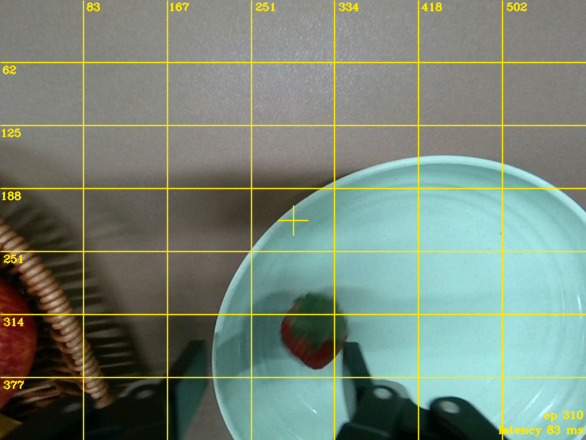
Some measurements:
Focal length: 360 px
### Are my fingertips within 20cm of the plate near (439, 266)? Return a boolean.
True

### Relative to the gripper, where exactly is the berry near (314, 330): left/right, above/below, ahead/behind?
Shift 1.9cm to the right, 1.3cm up and 0.0cm forward.

